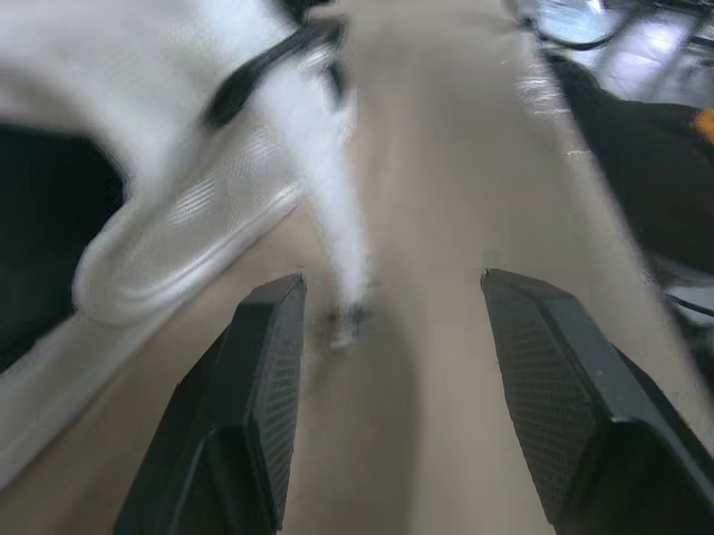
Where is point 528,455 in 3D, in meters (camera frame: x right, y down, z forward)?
(0.031, 0.035, 0.080)

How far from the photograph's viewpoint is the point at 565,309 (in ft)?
0.241

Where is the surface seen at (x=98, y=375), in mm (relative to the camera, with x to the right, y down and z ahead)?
(-67, 28, 111)

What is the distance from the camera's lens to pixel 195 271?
0.134 meters

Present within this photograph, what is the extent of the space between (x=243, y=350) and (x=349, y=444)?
51mm

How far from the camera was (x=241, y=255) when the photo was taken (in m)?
0.145

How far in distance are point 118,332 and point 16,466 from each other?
3.6 cm

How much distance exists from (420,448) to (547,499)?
0.131 ft

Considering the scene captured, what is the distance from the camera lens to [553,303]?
0.246 ft

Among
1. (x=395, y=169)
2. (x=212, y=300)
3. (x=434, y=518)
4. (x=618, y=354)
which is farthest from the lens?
(x=395, y=169)

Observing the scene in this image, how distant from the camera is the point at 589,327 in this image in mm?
70

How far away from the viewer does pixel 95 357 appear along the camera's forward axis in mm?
113

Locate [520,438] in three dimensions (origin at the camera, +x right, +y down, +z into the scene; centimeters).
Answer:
(3.2, 3.3, 8.5)

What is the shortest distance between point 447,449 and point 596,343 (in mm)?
55

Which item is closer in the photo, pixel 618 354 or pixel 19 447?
pixel 618 354

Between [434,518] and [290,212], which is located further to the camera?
[290,212]

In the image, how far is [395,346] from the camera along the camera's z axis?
12.8cm

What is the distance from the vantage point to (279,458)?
6.8cm

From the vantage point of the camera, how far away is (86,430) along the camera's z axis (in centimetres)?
10.4

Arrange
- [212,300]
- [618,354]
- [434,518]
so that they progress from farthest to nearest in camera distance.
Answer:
[212,300] → [434,518] → [618,354]

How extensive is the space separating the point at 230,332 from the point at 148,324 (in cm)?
6.3

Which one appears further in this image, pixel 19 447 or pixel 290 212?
pixel 290 212

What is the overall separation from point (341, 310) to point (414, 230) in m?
0.051
